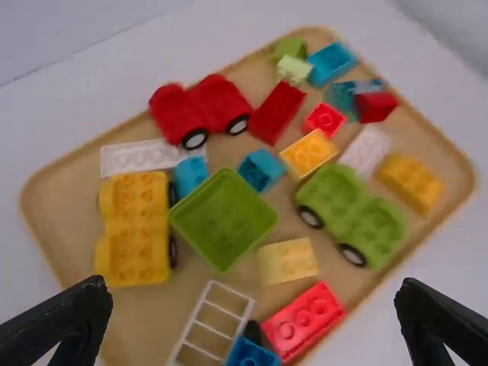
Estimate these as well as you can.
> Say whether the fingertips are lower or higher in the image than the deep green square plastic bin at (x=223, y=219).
lower
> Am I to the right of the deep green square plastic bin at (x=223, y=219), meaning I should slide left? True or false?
true
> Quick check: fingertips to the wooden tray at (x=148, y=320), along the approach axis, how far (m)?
~0.098m
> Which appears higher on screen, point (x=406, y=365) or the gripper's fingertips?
the gripper's fingertips
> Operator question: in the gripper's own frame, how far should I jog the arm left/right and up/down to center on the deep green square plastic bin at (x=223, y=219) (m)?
0.023m to the left / 0.061m down
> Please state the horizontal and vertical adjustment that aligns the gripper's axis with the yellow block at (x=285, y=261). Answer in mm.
28mm to the right / 92mm down
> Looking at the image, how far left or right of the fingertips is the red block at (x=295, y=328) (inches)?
1.4in to the right
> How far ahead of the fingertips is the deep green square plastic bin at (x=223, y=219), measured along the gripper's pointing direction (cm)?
~14.0cm
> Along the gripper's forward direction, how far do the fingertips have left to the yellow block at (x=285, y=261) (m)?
~0.124m
